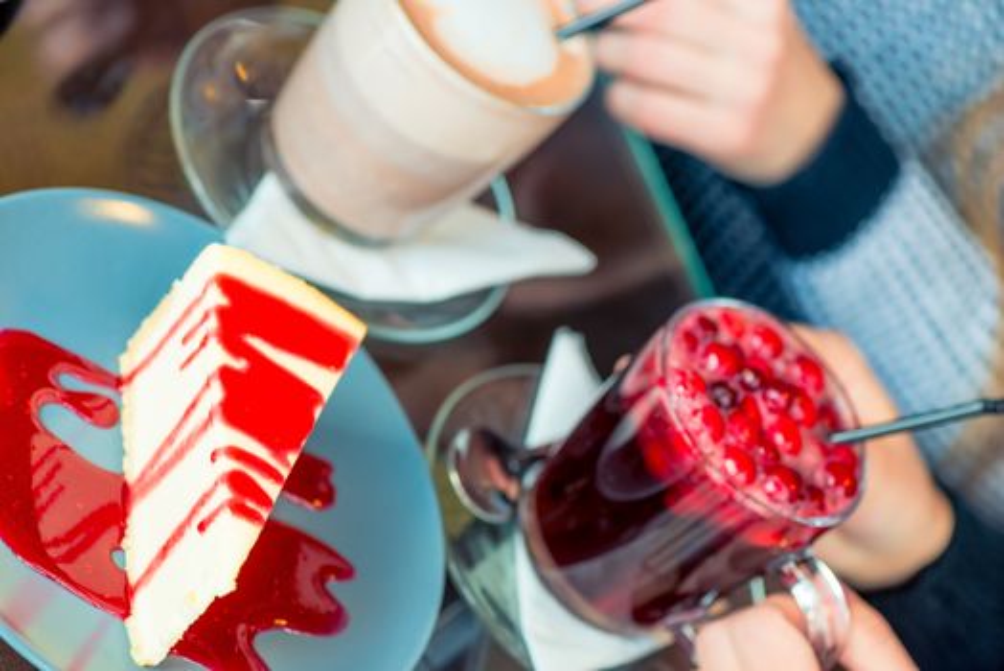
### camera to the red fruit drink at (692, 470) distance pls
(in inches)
21.7 inches

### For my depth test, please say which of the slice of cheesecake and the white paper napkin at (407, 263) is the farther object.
The white paper napkin

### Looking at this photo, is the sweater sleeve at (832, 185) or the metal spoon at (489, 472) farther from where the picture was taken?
The sweater sleeve

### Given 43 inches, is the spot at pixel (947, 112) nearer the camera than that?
Yes

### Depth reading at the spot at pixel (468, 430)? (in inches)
23.8 inches

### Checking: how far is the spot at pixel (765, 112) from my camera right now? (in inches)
26.7 inches

